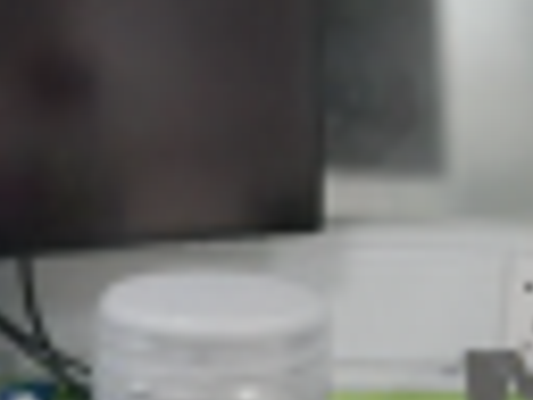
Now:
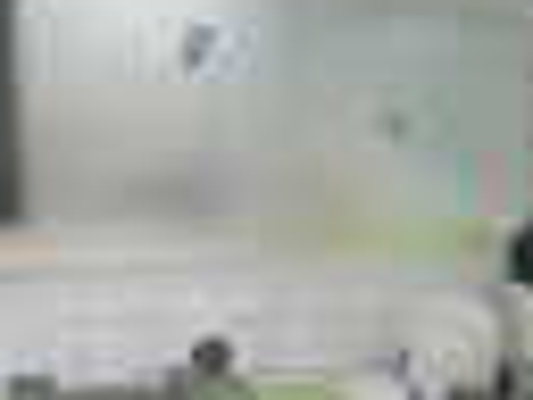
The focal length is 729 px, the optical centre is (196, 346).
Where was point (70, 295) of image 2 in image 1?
[532, 251]
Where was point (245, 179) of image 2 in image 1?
out of view
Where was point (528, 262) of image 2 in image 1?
out of view
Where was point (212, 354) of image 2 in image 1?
out of view
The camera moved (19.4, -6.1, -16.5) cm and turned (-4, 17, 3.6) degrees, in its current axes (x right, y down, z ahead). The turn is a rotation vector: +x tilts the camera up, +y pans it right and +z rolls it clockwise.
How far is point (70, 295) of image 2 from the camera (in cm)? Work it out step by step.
In image 1: (532, 251)
Lens distortion: too large to triangulate
Depth ≈ 65.6 cm
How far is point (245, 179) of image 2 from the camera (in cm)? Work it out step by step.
In image 1: out of view, so can't triangulate
Depth ≈ 66.8 cm
